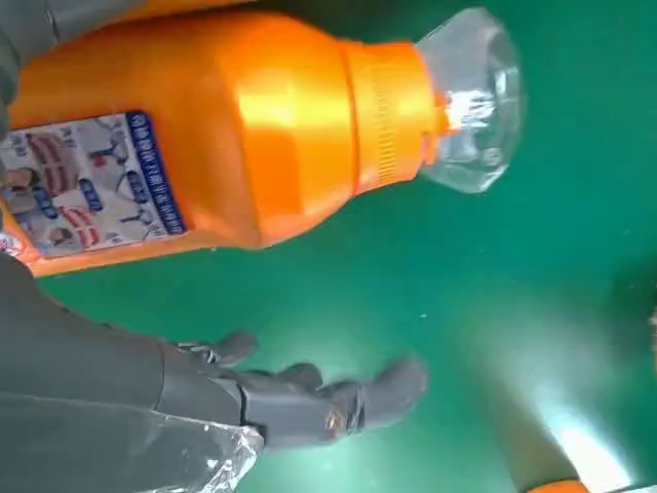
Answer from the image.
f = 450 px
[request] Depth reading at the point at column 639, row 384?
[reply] Roughly 0.362 m.
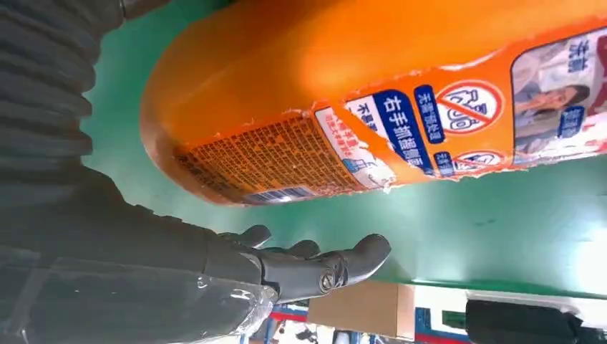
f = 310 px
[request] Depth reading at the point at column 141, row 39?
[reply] Roughly 0.166 m.
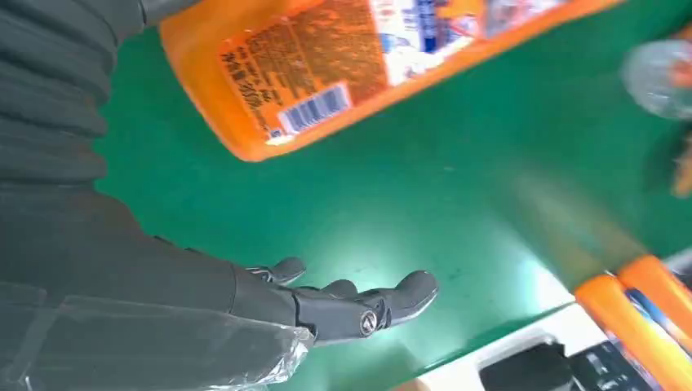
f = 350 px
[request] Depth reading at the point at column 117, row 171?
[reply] Roughly 0.237 m.
